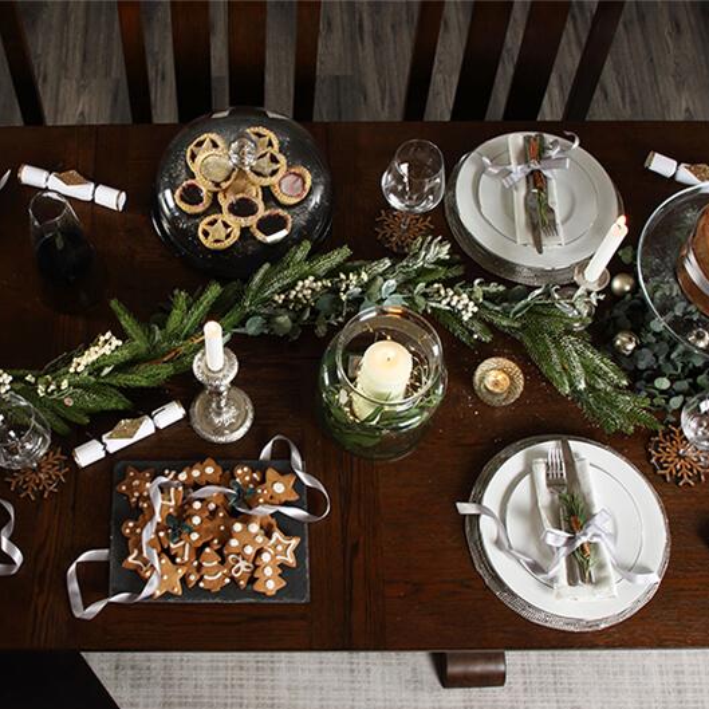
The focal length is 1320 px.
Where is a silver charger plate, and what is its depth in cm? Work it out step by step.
Pixel: (504, 587)
Opposite edges: (483, 469), (611, 625)
Apparent size = sqrt((611 - 483)^2 + (625 - 469)^2) = 202 px
True size ≈ 32.0 cm
Distance from the camera = focal length * true size / apparent size = 1320 * 32.0 / 202 = 209.1 cm
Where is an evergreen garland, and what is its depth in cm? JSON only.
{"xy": [241, 312], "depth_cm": 219.1}
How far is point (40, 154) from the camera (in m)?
2.413
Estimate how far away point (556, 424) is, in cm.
220.3
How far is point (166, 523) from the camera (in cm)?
213.5
